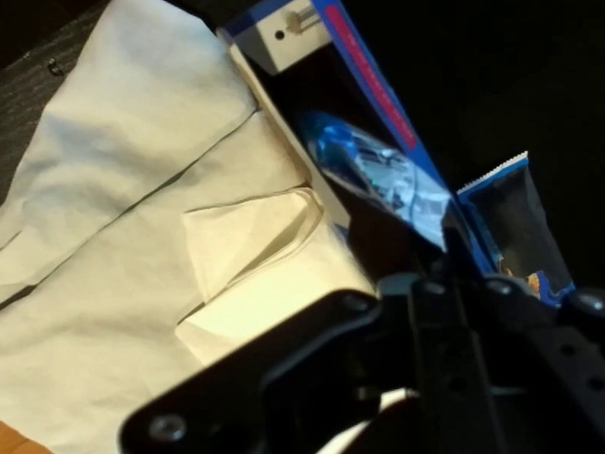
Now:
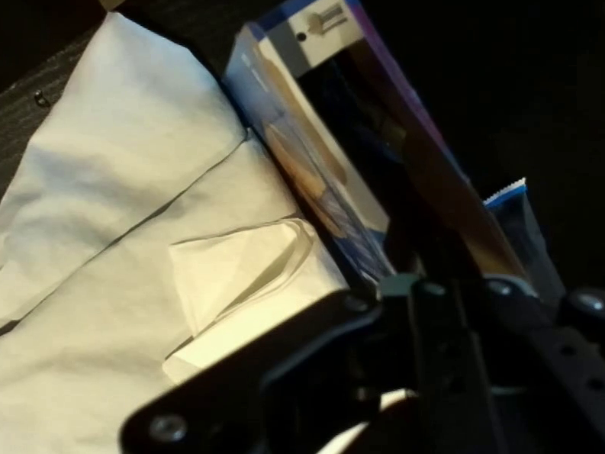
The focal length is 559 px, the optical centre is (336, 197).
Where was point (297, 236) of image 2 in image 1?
[308, 205]
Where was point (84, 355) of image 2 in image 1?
[99, 320]
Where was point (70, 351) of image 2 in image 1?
[85, 315]
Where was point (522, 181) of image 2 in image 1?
[524, 154]
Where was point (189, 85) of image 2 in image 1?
[202, 56]
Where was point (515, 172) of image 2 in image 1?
[517, 145]
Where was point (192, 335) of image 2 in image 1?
[204, 301]
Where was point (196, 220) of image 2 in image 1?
[209, 189]
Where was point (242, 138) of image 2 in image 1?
[254, 108]
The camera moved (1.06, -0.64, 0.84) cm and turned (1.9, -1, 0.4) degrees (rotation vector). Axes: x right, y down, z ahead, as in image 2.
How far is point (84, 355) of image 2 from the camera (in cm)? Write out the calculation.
Match in image 1: (99, 320)
Lens distortion: small
Without the rotation = (99, 320) rotated by (-1.9, 1, -0.4) degrees = (110, 340)
Parallax in x = 110 − 84 = 26 px
Pixels from centre = 110 − 336 = -226 px
Depth = (focal length × move right − pixels from centre × move ahead) / parallax = (559 × 1.06 − (-226) × 0.84) / 26 = (592.54 − (-189.84)) / 26 = 782.38 / 26 = 30.1 cm
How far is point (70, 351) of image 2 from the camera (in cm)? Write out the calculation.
Match in image 1: (85, 315)
Lens distortion: small
Without the rotation = (85, 315) rotated by (-1.9, 1, -0.4) degrees = (96, 335)
Parallax in x = 96 − 70 = 26 px
Pixels from centre = 96 − 336 = -240 px
Depth = (focal length × move right − pixels from centre × move ahead) / parallax = (559 × 1.06 − (-240) × 0.84) / 26 = (592.54 − (-201.6)) / 26 = 794.14 / 26 = 30.5 cm
